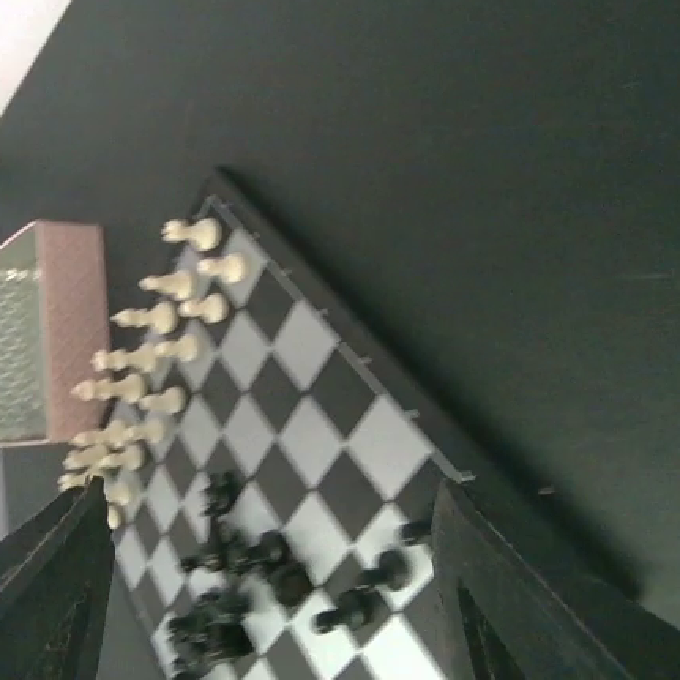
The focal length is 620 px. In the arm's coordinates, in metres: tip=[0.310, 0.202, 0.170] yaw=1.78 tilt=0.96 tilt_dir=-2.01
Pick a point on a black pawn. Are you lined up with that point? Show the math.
Black pawn: at (392, 573)
Where the gripper would land if lowered vertically: (643, 423)
Error right in the image ~ -0.084 m
Error up in the image ~ -0.065 m
Image right, in the arm's axes = (cos(yaw), sin(yaw)) = (cos(1.78), sin(1.78)) = (-0.208, 0.978)
Image up, in the arm's axes = (-sin(yaw), cos(yaw)) = (-0.978, -0.208)
Move = error right * image right + error up * image up = -0.084 * (-0.208, 0.978) + (-0.065) * (-0.978, -0.208) = (0.081, -0.069) m
New position = tip + move = (0.310, 0.202) + (0.081, -0.069) = (0.391, 0.133) m
Length of the move = sqrt(0.081**2 + (-0.069)**2) = 0.106 m
Lined up (within 0.02 m)? 0.106 >= 0.02, so no
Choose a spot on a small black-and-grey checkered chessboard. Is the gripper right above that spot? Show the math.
Small black-and-grey checkered chessboard: at (289, 410)
Where the gripper would land if lowered vertically: (643, 423)
Error right in the image ~ -0.150 m
Error up in the image ~ -0.006 m (measured in the arm's xy plane; from this camera angle, the point appears above the landing spot)
Image right, in the arm's axes = (cos(yaw), sin(yaw)) = (cos(1.78), sin(1.78)) = (-0.208, 0.978)
Image up, in the arm's axes = (-sin(yaw), cos(yaw)) = (-0.978, -0.208)
Move = error right * image right + error up * image up = -0.150 * (-0.208, 0.978) + (-0.006) * (-0.978, -0.208) = (0.037, -0.145) m
New position = tip + move = (0.310, 0.202) + (0.037, -0.145) = (0.347, 0.057) m
Length of the move = sqrt(0.037**2 + (-0.145)**2) = 0.150 m
Lined up (within 0.02 m)? 0.150 >= 0.02, so no
